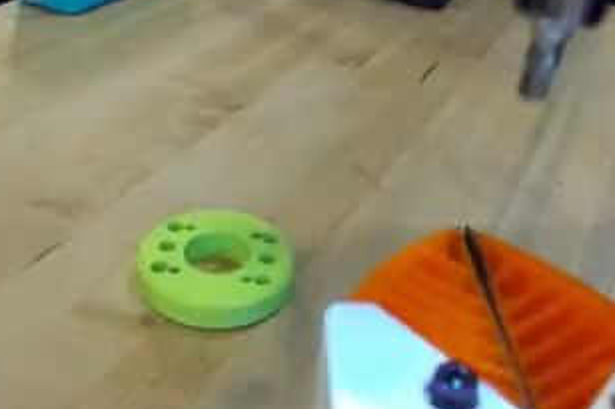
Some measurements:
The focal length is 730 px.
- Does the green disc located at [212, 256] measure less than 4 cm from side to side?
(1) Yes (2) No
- (2) No
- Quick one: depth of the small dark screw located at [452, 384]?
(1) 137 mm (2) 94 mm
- (1) 137 mm
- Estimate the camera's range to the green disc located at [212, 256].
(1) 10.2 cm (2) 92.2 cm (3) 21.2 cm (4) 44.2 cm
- (4) 44.2 cm
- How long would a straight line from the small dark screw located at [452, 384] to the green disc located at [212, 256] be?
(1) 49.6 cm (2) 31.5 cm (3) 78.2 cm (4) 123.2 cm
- (2) 31.5 cm
